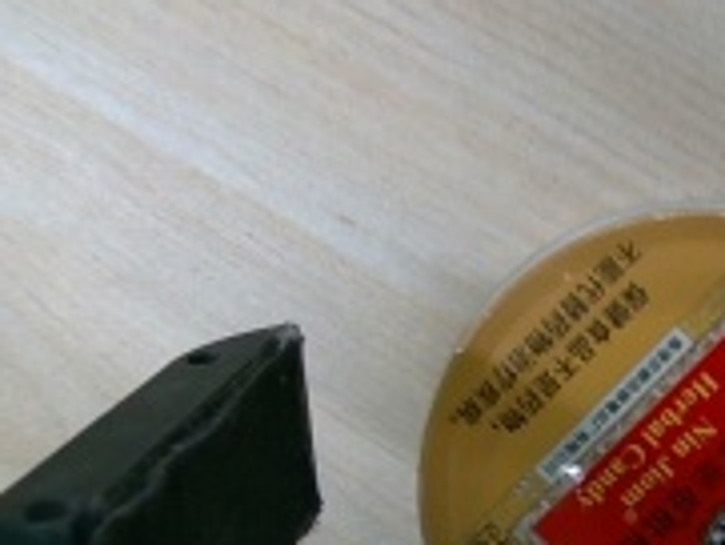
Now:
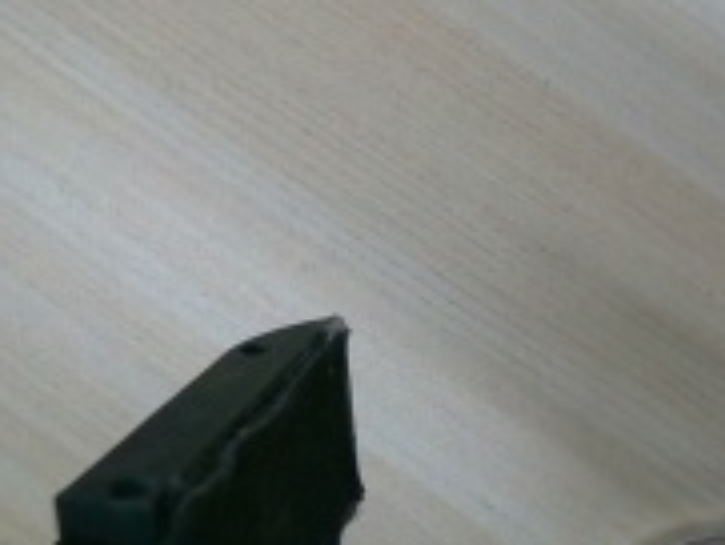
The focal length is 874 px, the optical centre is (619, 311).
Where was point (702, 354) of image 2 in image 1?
out of view
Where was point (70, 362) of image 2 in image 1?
out of view
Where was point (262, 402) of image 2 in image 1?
on the gripper
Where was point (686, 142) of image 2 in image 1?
out of view
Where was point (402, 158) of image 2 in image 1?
out of view
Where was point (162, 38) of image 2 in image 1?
out of view
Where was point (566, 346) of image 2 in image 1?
out of view
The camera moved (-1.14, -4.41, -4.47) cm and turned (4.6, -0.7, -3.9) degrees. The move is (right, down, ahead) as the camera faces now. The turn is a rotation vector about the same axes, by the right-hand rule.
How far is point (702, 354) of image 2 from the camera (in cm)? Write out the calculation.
In image 1: out of view, so can't triangulate
Estimated depth ≈ 17.2 cm
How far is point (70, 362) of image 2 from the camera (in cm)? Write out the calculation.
In image 1: out of view, so can't triangulate
Estimated depth ≈ 17.5 cm
